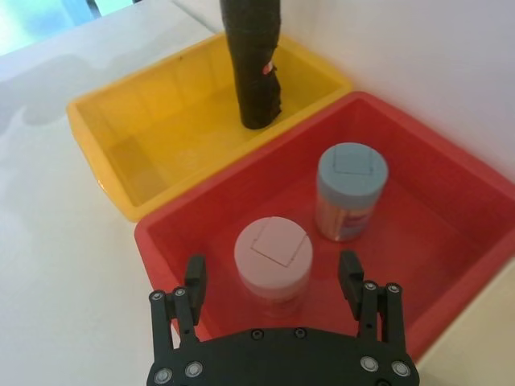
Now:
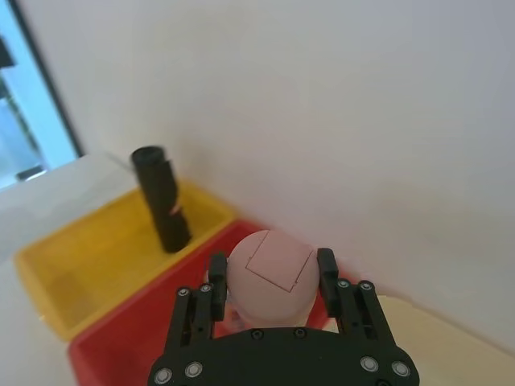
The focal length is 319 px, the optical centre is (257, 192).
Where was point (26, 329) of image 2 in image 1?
[88, 195]
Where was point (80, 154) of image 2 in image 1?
[138, 1]
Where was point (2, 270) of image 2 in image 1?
[58, 125]
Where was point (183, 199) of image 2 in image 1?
[277, 56]
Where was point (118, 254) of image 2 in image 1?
[188, 122]
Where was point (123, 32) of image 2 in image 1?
out of view
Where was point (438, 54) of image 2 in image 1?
out of view
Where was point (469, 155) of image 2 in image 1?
out of view
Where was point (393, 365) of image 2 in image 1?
on the gripper
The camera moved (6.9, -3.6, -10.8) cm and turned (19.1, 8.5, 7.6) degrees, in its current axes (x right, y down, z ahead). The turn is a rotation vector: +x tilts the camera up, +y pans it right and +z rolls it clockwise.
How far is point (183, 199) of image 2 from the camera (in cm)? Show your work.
Same point in image 1: (277, 56)
Lens distortion: small
With the camera's turn undone = (277, 56) rotated by (-19.1, -8.5, -7.6) degrees = (219, 171)
Parallax in x = 219 − 183 = 36 px
Pixels from centre = 219 − 257 = -38 px
Depth = (focal length × move right − pixels from centre × move ahead) / parallax = (319 × 6.9 − (-38) × (-10.8)) / 36 = (2201.1 − 410.4) / 36 = 1790.7 / 36 = 49.7 cm
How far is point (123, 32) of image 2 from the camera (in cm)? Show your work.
Same point in image 1: out of view, so can't triangulate
Depth ≈ 45.4 cm
